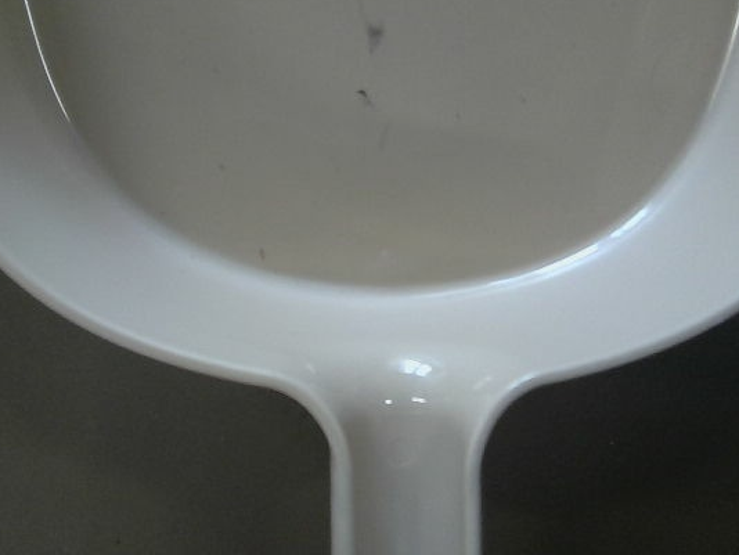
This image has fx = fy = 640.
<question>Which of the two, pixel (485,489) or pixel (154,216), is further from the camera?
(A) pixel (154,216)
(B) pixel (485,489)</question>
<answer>(B)</answer>
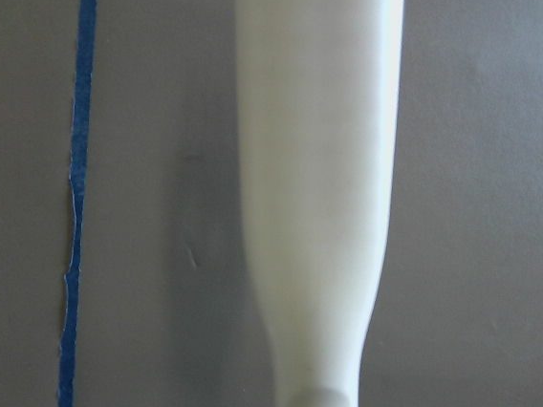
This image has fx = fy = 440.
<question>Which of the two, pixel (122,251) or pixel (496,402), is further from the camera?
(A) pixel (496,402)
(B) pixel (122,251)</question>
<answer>(A)</answer>
